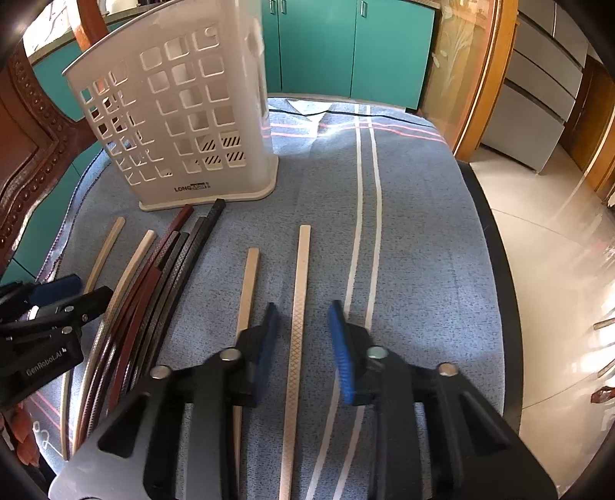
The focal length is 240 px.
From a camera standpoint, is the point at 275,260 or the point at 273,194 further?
the point at 273,194

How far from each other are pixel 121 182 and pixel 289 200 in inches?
7.83

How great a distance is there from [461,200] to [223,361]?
0.191 m

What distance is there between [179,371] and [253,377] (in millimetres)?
29

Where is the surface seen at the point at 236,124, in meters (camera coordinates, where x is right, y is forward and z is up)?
(-0.042, 0.130, 0.078)

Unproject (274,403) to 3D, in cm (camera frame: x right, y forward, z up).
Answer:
(-1.5, 10.2, -7.8)

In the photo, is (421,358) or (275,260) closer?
(421,358)

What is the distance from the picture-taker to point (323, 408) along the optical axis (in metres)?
0.099

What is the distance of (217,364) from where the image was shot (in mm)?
73

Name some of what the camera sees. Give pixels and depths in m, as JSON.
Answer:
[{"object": "patterned chopstick", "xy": [302, 277], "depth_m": 0.138}]

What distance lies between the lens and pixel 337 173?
18.4 cm

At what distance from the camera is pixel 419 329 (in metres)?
0.115

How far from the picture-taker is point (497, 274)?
2.030 feet

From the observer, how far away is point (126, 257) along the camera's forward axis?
0.157m

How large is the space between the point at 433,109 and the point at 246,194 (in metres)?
1.277

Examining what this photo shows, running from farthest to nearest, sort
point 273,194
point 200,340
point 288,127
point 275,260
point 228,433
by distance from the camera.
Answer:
point 288,127
point 273,194
point 275,260
point 200,340
point 228,433

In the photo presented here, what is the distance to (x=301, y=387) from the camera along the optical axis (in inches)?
4.18

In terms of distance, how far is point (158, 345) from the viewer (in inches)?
4.63
